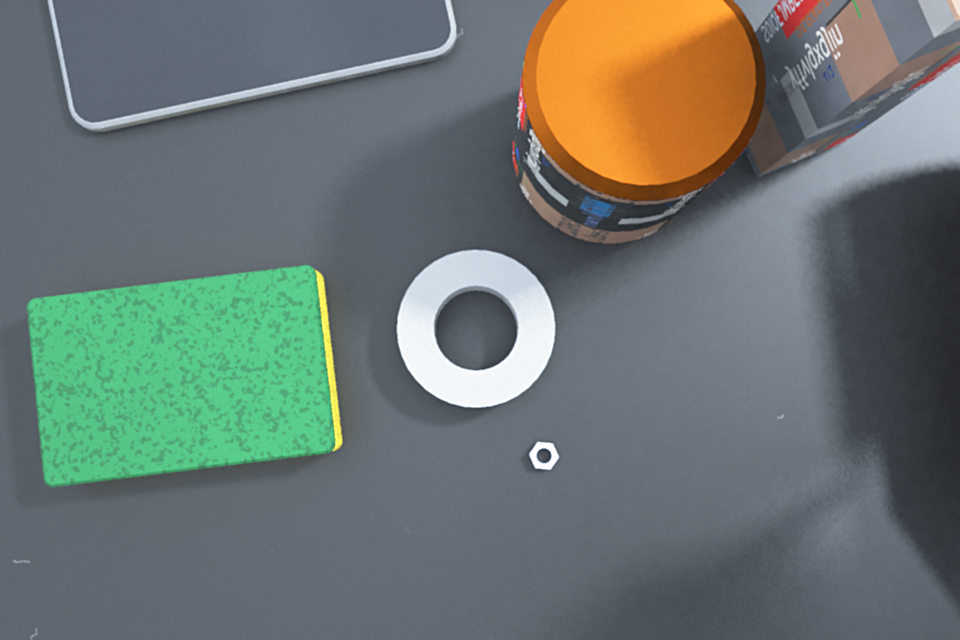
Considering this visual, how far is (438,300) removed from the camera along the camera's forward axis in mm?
438

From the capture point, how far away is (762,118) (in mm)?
425

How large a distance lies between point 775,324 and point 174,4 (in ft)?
0.87

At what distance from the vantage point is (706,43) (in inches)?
13.84

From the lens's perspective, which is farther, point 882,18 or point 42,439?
point 42,439

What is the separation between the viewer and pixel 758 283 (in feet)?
1.50

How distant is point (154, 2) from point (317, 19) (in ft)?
0.21

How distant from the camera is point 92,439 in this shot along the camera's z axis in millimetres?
429

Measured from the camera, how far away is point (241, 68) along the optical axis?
1.491 feet

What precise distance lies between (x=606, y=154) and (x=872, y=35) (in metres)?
0.08

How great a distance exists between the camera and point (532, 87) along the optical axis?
35.2 centimetres

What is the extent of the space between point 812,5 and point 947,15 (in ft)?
0.25

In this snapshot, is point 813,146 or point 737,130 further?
point 813,146

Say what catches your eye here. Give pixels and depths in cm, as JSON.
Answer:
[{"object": "nut", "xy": [548, 463], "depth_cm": 44.8}, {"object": "sponge", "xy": [183, 375], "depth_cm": 43.0}]

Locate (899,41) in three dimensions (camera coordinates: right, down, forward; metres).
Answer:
(0.107, -0.071, 0.298)

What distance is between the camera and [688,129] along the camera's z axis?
350 mm

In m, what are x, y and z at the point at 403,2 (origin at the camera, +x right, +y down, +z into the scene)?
(-0.030, -0.124, 0.456)

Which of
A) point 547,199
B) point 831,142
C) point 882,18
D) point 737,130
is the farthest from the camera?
point 831,142
